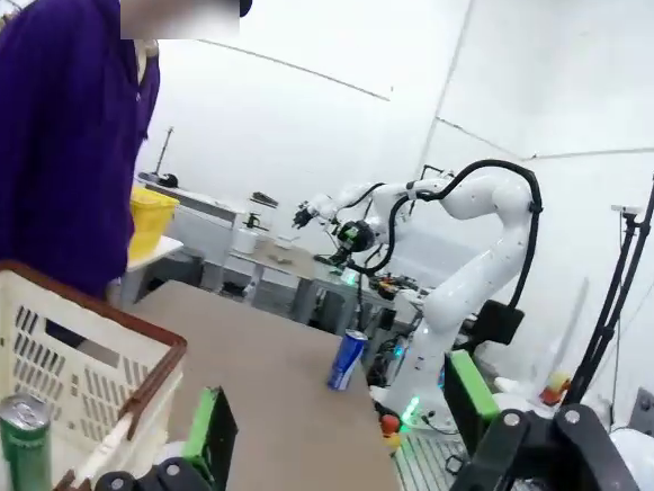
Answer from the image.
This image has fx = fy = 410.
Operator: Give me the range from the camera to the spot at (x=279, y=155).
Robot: 4.55 meters
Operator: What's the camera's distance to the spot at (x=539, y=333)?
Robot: 3.51 meters
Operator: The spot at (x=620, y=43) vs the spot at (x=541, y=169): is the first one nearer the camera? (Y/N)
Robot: Y
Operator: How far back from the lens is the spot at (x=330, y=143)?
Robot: 4.57 meters
